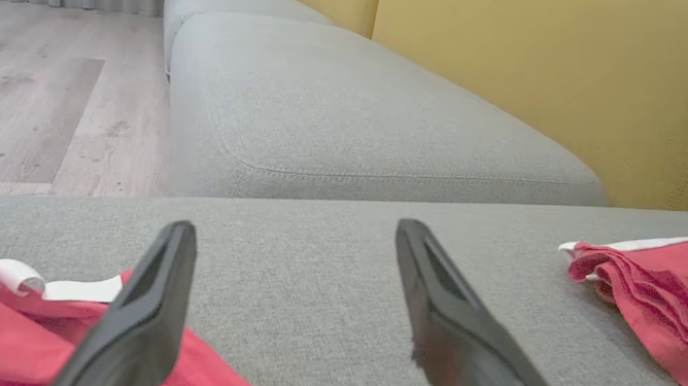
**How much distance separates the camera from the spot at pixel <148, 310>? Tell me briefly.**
I'd estimate 74 mm.

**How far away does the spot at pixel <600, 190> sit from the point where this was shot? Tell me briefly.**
748 mm from the camera.

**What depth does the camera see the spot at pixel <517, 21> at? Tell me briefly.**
The camera is 993 mm from the spot at pixel <517, 21>.

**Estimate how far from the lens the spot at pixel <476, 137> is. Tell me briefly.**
704 mm.

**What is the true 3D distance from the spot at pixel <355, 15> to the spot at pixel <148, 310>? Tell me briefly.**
Roughly 1740 mm.

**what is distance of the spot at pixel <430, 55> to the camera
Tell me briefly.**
It's roughly 1292 mm from the lens.

